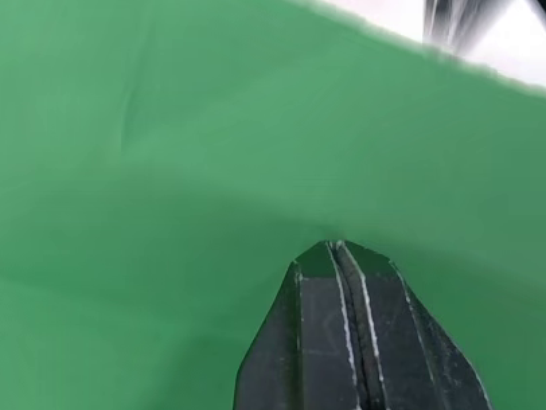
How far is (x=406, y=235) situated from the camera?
9.5cm

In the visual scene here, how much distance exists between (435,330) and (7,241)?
0.080m

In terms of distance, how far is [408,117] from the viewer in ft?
0.305

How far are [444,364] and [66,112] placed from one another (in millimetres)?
72

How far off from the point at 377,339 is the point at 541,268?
5.1 cm

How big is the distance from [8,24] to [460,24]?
76mm

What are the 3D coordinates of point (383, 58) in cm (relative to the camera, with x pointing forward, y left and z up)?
(9.2, -1.9, 2.5)

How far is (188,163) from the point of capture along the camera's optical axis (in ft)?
0.304

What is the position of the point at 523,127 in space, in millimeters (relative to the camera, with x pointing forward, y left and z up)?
(94, -45, 14)

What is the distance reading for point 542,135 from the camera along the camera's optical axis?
94 mm

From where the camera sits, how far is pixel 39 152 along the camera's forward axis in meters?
0.094

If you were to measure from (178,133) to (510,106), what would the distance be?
0.194 feet

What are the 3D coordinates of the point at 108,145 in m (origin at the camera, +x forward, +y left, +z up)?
(0.093, 0.028, 0.010)

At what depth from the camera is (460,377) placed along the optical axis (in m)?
0.062

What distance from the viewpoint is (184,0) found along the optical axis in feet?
0.283

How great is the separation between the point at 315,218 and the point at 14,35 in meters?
0.058

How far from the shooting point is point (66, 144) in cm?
9.3

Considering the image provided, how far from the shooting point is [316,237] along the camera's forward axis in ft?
0.311
